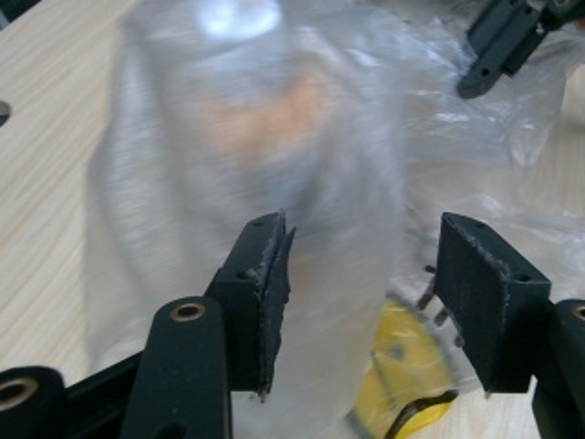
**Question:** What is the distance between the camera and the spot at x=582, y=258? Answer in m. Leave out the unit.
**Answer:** 0.235

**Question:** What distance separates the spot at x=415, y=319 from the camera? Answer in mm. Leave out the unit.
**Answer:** 221

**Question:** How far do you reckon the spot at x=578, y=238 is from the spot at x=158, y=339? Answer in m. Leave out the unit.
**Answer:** 0.274

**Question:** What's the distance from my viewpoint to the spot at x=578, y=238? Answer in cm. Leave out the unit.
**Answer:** 24.2

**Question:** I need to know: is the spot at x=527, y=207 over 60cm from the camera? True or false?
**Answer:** false

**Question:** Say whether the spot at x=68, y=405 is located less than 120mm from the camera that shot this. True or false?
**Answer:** true

